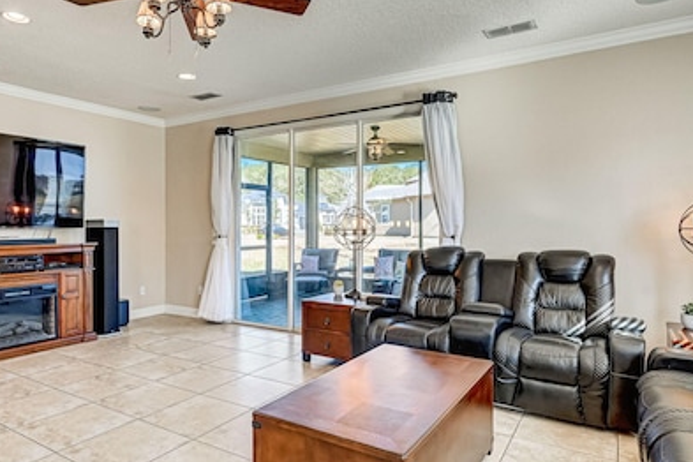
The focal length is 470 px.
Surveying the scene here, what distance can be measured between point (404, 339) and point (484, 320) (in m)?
0.60

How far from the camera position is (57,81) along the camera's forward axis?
484 cm

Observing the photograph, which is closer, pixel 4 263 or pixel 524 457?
pixel 524 457

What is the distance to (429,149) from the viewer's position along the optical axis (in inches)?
182

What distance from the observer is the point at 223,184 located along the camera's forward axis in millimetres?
5992

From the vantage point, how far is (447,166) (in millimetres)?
4547

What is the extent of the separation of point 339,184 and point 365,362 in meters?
2.99

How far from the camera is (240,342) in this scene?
5188 millimetres

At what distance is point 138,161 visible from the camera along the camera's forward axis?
640 cm

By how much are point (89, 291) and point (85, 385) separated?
1.73 m

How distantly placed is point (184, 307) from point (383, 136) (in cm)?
376

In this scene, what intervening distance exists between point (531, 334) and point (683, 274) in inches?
51.6

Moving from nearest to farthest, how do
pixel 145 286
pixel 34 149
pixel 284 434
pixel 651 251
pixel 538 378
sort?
pixel 284 434 < pixel 538 378 < pixel 651 251 < pixel 34 149 < pixel 145 286

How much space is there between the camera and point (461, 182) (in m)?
4.54

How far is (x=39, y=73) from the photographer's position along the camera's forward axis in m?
4.54

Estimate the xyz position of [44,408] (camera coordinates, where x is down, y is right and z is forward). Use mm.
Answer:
(1272, -2178, 3294)

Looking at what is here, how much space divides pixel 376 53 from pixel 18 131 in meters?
4.08

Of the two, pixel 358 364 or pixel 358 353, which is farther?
pixel 358 353

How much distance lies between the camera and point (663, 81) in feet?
12.5

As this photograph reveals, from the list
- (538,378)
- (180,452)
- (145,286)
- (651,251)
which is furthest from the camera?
(145,286)

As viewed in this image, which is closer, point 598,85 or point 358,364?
point 358,364

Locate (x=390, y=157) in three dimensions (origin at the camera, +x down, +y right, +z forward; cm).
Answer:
(-80, 46, 515)

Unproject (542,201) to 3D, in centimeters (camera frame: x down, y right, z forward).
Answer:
(-26, 172, 427)
